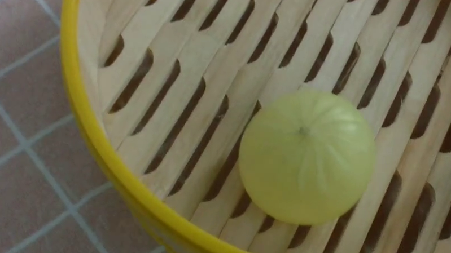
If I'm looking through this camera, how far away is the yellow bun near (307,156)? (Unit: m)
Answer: Roughly 0.189 m from the viewpoint.
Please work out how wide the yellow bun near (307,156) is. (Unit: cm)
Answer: Approximately 5.8 cm.
